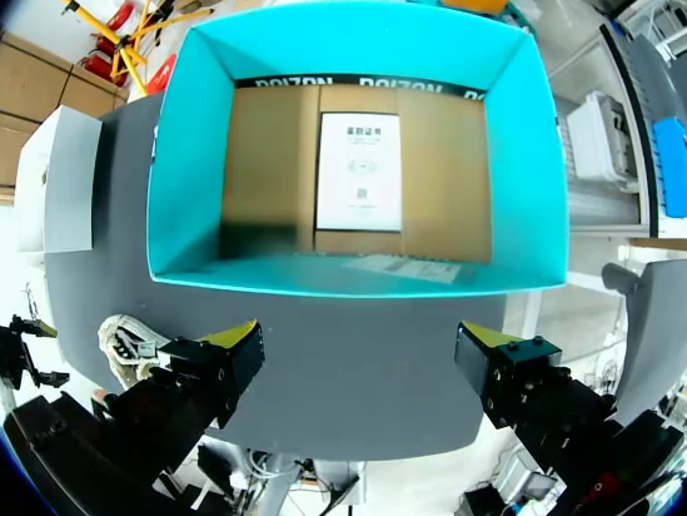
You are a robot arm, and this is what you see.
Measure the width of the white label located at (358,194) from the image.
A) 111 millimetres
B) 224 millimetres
A
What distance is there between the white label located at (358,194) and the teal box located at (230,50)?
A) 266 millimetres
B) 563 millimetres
A
